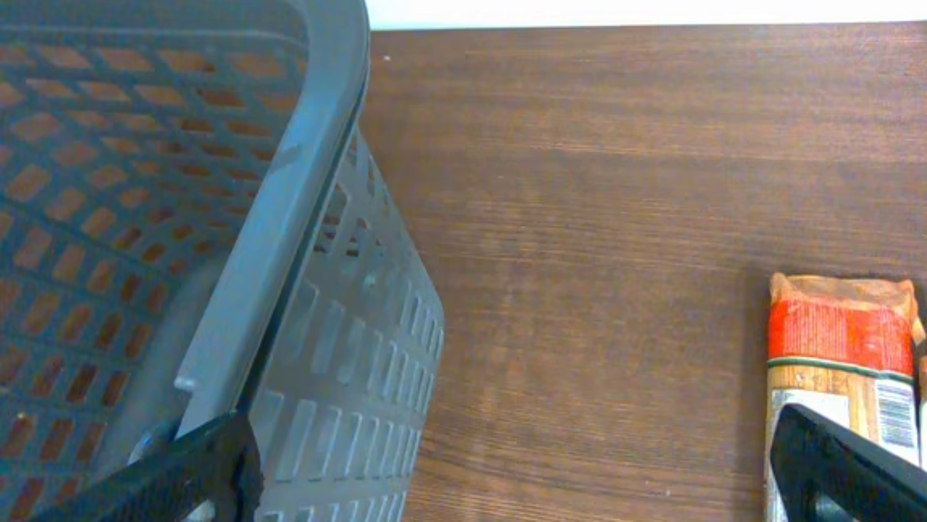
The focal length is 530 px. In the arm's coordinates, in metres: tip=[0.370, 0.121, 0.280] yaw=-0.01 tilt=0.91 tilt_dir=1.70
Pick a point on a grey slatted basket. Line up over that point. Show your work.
Grey slatted basket: pixel (173, 183)
Spot straight below the gripper: (589, 482)
Offset right in the image ≈ -0.266 m
Offset up in the image ≈ 0.179 m
Image right, in the arm's axes = (cos(yaw), sin(yaw)) = (cos(-0.01), sin(-0.01)) = (1.000, -0.010)
Image up, in the arm's axes = (-sin(yaw), cos(yaw)) = (0.010, 1.000)
Move = offset right · image right + offset up · image up = -0.266 · (1.000, -0.010) + 0.179 · (0.010, 1.000) = (-0.264, 0.182) m
New position = tip + move = (0.370, 0.121) + (-0.264, 0.182) = (0.106, 0.303) m
Distance to move = √((-0.264)² + 0.182²) = 0.321 m
Lined up to begin with (within 0.02 m)? 0.321 ≥ 0.02, so no
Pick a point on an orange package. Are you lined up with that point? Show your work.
Orange package: pixel (845, 325)
Spot straight below the gripper: (589, 482)
Offset right in the image ≈ 0.171 m
Offset up in the image ≈ 0.093 m
Image right, in the arm's axes = (cos(yaw), sin(yaw)) = (cos(-0.01), sin(-0.01)) = (1.000, -0.010)
Image up, in the arm's axes = (-sin(yaw), cos(yaw)) = (0.010, 1.000)
Move = offset right · image right + offset up · image up = 0.171 · (1.000, -0.010) + 0.093 · (0.010, 1.000) = (0.172, 0.091) m
New position = tip + move = (0.370, 0.121) + (0.172, 0.091) = (0.542, 0.212) m
Distance to move = √(0.172² + 0.091²) = 0.195 m
Lined up (within 0.02 m)? 0.195 ≥ 0.02, so no
